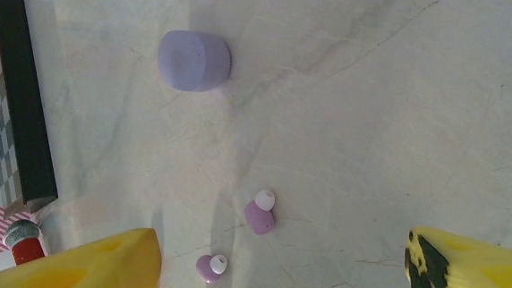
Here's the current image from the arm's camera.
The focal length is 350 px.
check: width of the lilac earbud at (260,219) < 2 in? yes
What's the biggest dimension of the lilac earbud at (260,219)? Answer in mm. Around 25 mm, longest side.
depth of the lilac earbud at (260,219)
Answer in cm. Somewhere near 21.2 cm.
